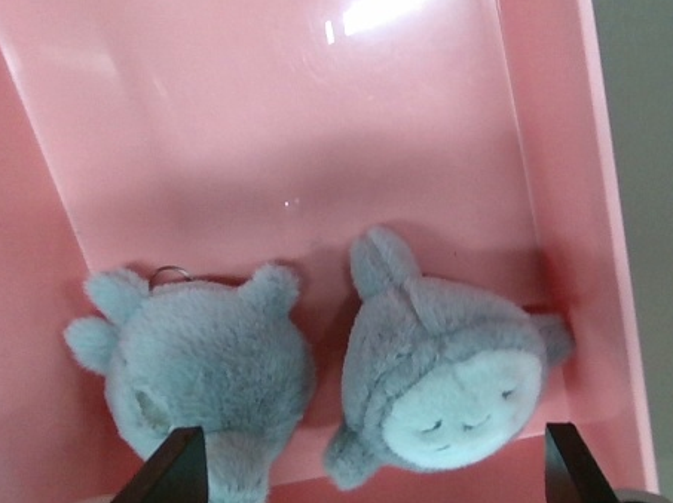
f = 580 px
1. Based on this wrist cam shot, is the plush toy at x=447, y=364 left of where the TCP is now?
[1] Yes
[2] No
2
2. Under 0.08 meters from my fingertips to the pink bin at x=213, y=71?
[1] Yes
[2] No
2
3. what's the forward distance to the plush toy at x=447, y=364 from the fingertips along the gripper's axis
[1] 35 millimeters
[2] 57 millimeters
2
